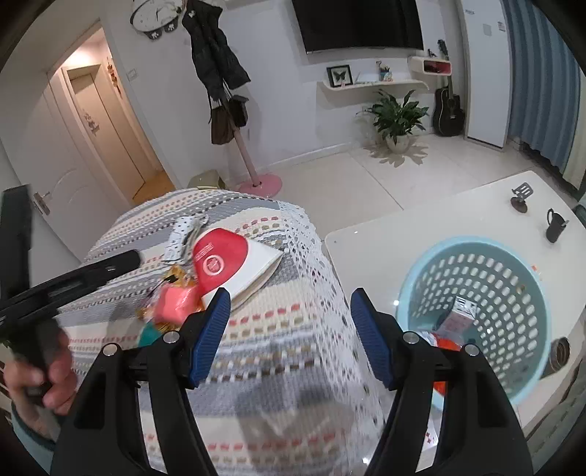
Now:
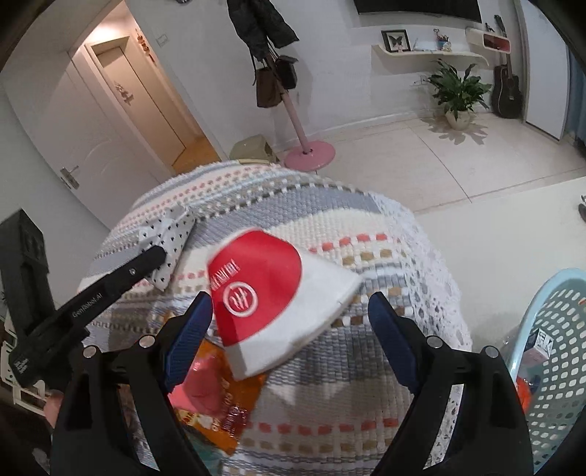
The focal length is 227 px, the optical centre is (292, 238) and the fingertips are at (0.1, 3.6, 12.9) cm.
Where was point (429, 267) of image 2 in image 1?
[302, 231]
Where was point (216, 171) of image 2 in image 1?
[181, 194]
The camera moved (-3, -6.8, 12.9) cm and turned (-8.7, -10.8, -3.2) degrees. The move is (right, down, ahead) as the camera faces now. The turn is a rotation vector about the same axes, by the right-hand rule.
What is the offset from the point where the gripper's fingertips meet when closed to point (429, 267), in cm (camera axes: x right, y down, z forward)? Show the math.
Same point in image 1: (302, 231)
Lens distortion: too large to triangulate
Estimated depth ≈ 13.5 cm
Right of the camera ≈ 9.4 cm
Down from the camera ≈ 2.0 cm
From the fingertips = (right, down, depth) - fingertips = (9.4, 2.0, 13.5) - (0.1, 3.6, 12.9) = (9.3, -1.6, 0.6) cm
Between the fingers? no
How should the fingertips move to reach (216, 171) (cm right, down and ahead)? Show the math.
Same point in image 1: (181, 194)
Lens distortion: too large to triangulate
Estimated depth ≈ 28.7 cm
Right of the camera ≈ -10.4 cm
Down from the camera ≈ -9.1 cm
From the fingertips = (right, down, depth) - fingertips = (-10.4, -9.1, 28.7) - (0.1, 3.6, 12.9) = (-10.5, -12.7, 15.8) cm
Between the fingers? no
